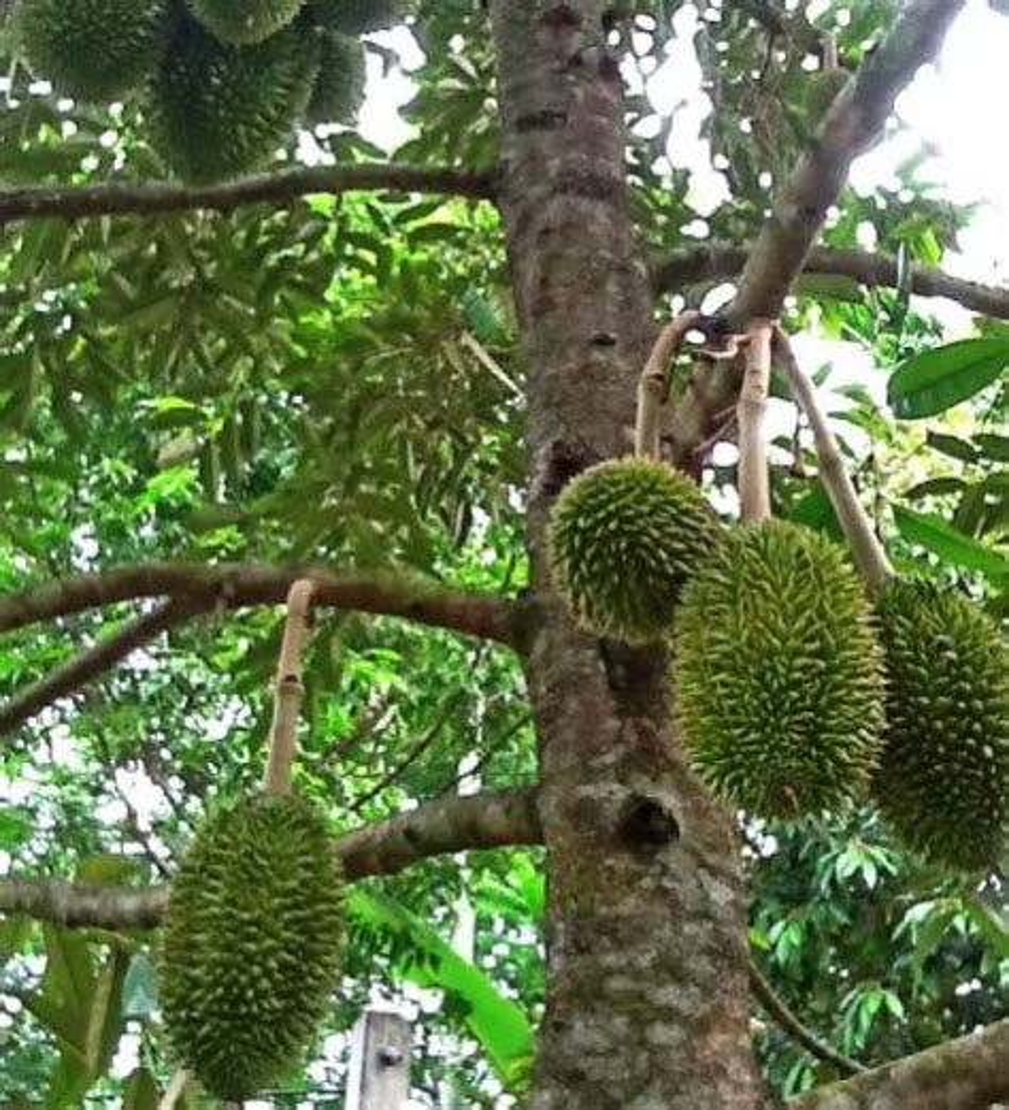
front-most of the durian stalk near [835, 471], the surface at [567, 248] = durian stalk near [835, 471]
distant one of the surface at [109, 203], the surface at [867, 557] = surface at [109, 203]
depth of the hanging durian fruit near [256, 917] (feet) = 7.1
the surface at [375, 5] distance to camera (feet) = 9.7
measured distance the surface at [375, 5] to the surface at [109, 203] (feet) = 1.1
